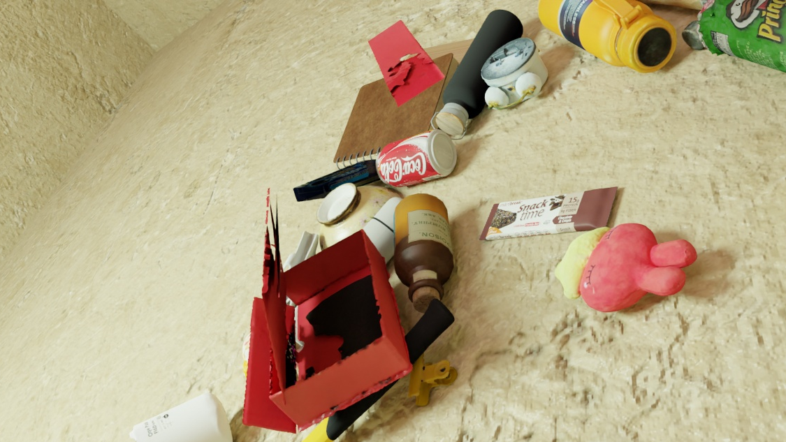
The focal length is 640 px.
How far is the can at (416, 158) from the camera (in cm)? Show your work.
Endpoints: (376, 170), (456, 149)
Physical size ≈ 11.4 cm
Size in the image = √((456 − 376)² + (170 − 149)²) = 83 px
Distance from the camera = focal length × physical size ÷ size in the image = 640 × 11.4 ÷ 83 = 87.9 cm
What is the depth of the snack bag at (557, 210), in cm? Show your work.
Endpoints: (484, 225), (612, 206)
Physical size ≈ 14.1 cm
Size in the image = √((612 − 484)² + (225 − 206)²) = 129 px
Distance from the camera = focal length × physical size ÷ size in the image = 640 × 14.1 ÷ 129 = 70.0 cm
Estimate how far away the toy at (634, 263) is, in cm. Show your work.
Endpoints: (561, 286), (693, 246)
Physical size ≈ 12.2 cm
Size in the image = √((693 − 561)² + (286 − 246)²) = 138 px
Distance from the camera = focal length × physical size ÷ size in the image = 640 × 12.2 ÷ 138 = 56.6 cm
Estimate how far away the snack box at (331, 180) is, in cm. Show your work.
Endpoints: (294, 193), (376, 168)
Physical size ≈ 12.9 cm
Size in the image = √((376 − 294)² + (193 − 168)²) = 86 px
Distance from the camera = focal length × physical size ÷ size in the image = 640 × 12.9 ÷ 86 = 96.0 cm
